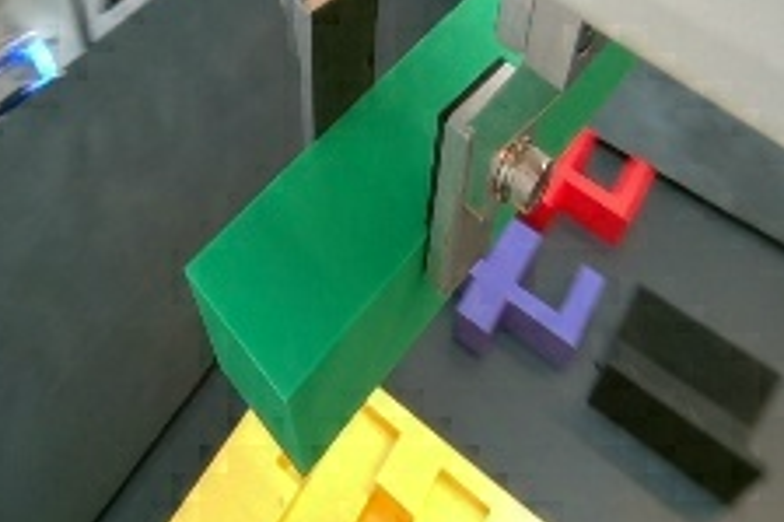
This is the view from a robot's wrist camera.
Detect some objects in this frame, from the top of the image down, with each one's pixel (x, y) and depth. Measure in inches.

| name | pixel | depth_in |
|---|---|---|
| red plastic block | [610, 215] | 20.6 |
| purple plastic block | [495, 296] | 18.7 |
| black plastic block | [694, 397] | 17.9 |

